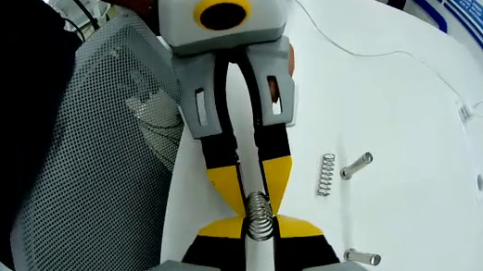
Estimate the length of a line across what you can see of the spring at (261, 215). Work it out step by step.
Physical span ≈ 1.5 cm
Opposite edges: (248, 216), (272, 215)
Span in pixels = √((272 - 248)² + (216 - 215)²) = 24 px
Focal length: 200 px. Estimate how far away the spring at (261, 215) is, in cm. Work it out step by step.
Distance = focal length × physical span / span in pixels = 200 × 1.5 / 24 = 12.5 cm
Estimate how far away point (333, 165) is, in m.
0.23
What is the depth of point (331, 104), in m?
0.28
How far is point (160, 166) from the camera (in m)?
0.24
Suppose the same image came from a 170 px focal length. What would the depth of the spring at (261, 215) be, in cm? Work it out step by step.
Distance = focal length × physical span / span in pixels = 170 × 1.5 / 24 = 10.6 cm
